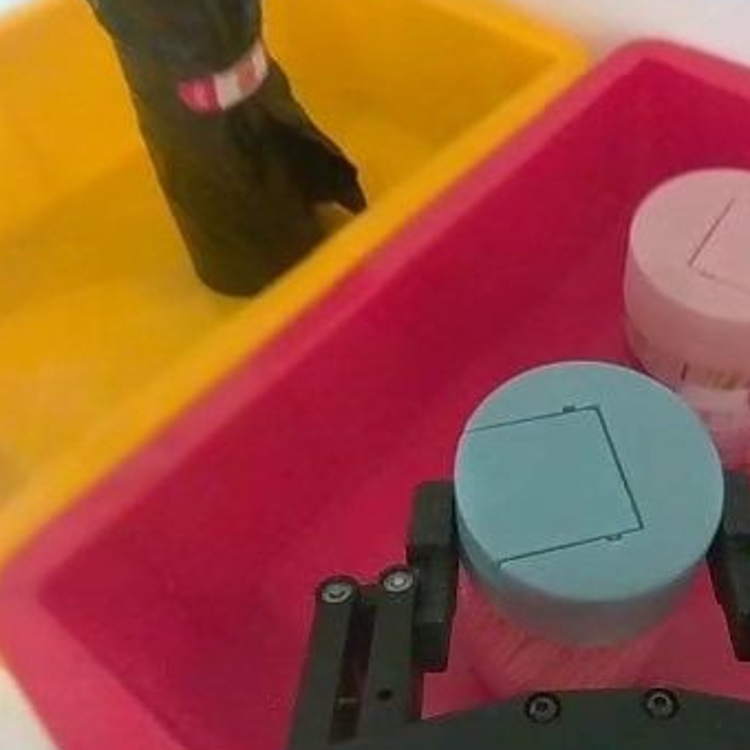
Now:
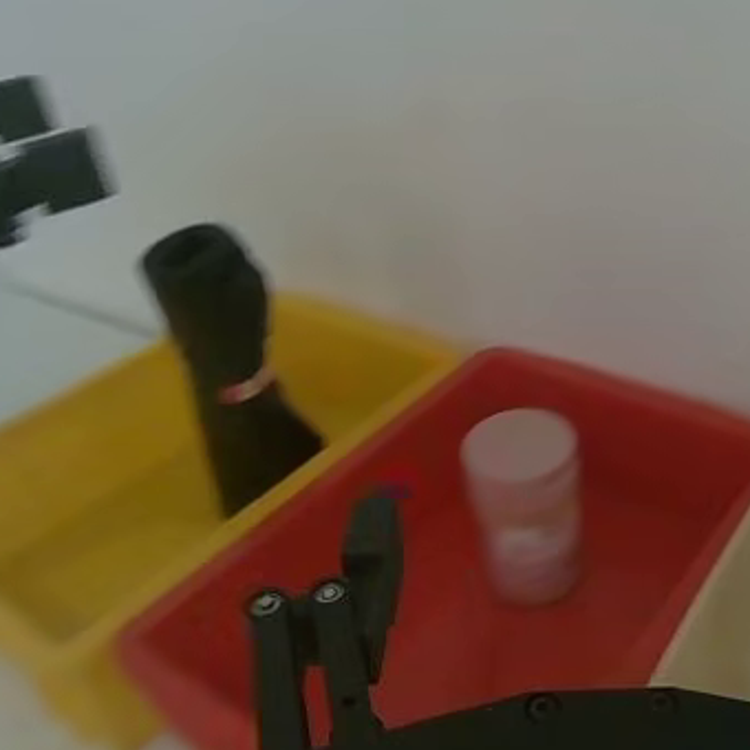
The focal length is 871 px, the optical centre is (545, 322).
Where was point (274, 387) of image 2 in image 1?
[274, 84]
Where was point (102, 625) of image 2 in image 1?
out of view
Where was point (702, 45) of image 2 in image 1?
out of view
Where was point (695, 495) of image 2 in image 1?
out of view
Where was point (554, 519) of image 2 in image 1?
out of view
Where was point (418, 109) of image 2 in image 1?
out of view
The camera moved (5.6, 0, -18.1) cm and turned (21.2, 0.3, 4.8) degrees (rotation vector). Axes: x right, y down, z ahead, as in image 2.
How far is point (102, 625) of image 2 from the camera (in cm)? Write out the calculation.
In image 1: out of view, so can't triangulate
Depth ≈ 32.2 cm
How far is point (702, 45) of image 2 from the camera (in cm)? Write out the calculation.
In image 1: out of view, so can't triangulate
Depth ≈ 35.3 cm
